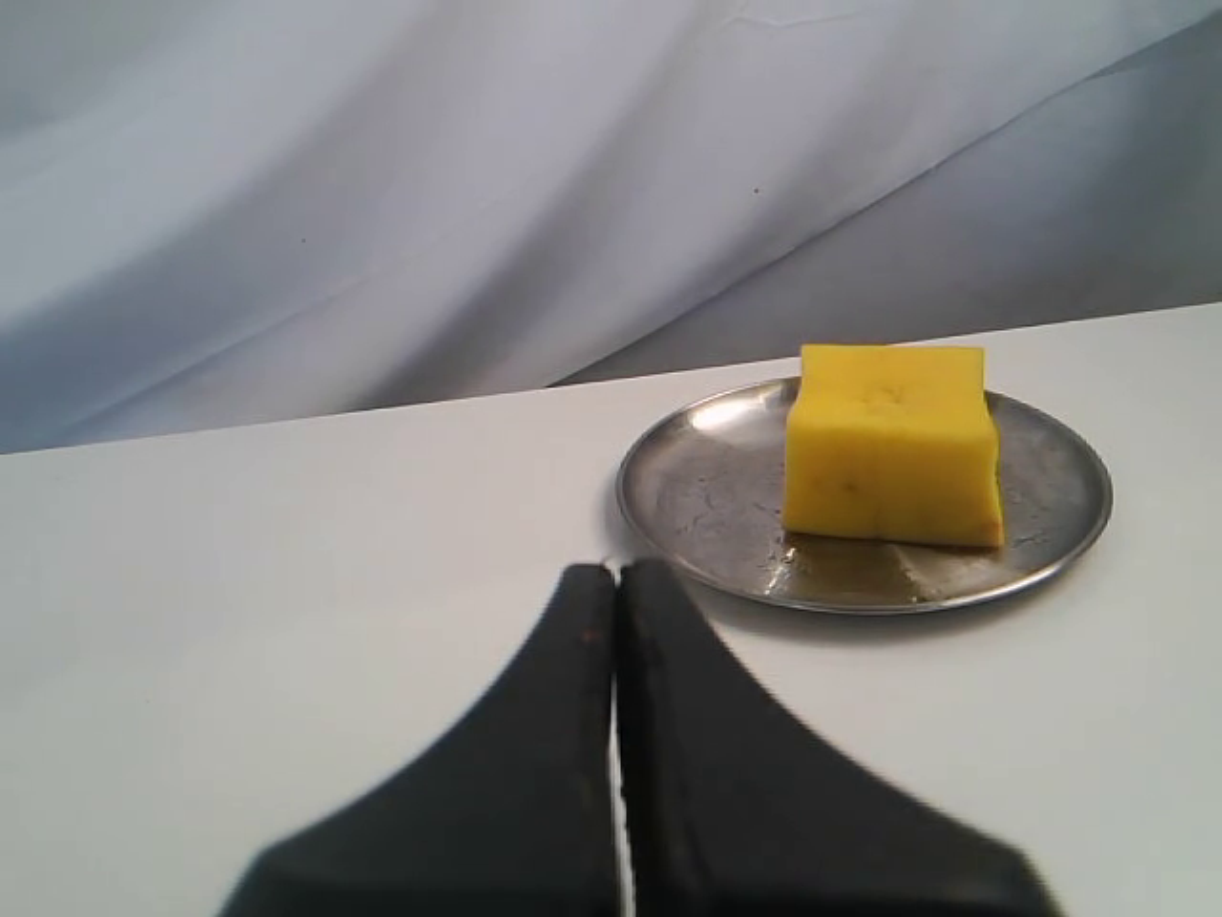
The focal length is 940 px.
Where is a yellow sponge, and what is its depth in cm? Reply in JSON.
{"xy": [892, 447], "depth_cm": 35.6}
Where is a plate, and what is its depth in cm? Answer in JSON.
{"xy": [697, 486], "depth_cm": 43.5}
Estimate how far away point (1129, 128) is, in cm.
67.7
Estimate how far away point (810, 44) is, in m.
0.636
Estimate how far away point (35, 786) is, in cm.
32.7
